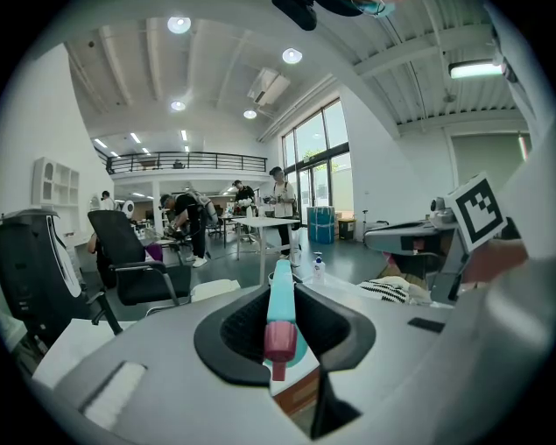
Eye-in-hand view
**Question:** Which lies at a shorter distance from the camera: the spot at pixel (241, 255) or the spot at pixel (327, 226)?
**Answer:** the spot at pixel (241, 255)

**Question:** Estimate, in the real 3D scene, the distance from the spot at pixel (342, 242) to the tiny bottle seen at (319, 264). I need it in m. It may not be in the frame, in which case answer "missing".
**Answer:** approximately 2.74 m

**Question:** please estimate depth for the spot at pixel (240, 153)
I need it in m.
**Answer:** approximately 5.88 m

